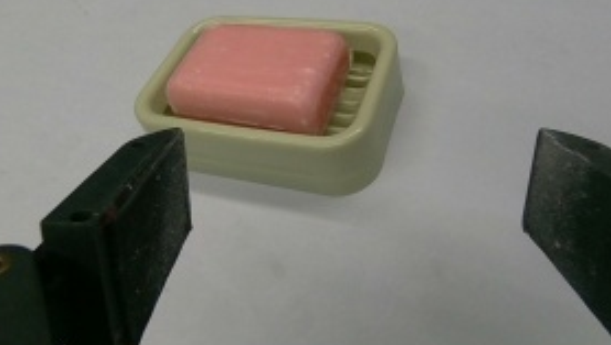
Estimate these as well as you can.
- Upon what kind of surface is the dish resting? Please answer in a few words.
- A plain, light-coloured flat surface
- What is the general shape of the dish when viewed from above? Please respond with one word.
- Rectangular
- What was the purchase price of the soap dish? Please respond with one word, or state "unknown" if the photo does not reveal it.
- Unknown
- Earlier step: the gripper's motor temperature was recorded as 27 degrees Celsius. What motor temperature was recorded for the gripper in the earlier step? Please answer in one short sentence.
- The recorded motor temperature was 27 degrees Celsius.
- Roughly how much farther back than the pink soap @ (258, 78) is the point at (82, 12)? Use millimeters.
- 159mm
